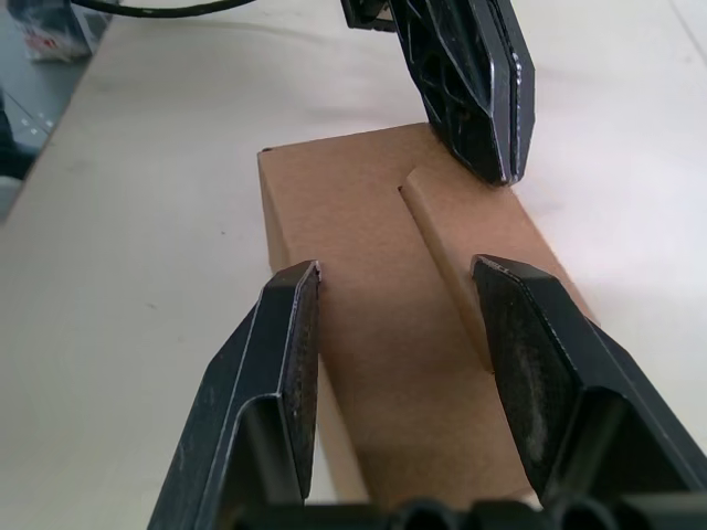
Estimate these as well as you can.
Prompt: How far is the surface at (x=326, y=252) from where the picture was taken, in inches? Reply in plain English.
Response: The distance between the lens and the surface at (x=326, y=252) is 4.2 inches.

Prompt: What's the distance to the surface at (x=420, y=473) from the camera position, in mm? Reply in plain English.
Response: From the lens, the surface at (x=420, y=473) is about 82 millimeters away.

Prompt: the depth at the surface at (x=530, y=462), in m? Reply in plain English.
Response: From the lens, the surface at (x=530, y=462) is about 0.069 meters away.

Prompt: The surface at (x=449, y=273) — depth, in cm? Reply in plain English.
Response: Measured from the camera, the surface at (x=449, y=273) is 10.4 centimeters away.

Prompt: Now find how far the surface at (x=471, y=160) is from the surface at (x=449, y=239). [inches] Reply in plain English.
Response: The segment joining the surface at (x=449, y=239) and the surface at (x=471, y=160) has a length of 1.1 inches.

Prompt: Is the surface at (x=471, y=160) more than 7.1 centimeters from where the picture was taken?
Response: Yes.

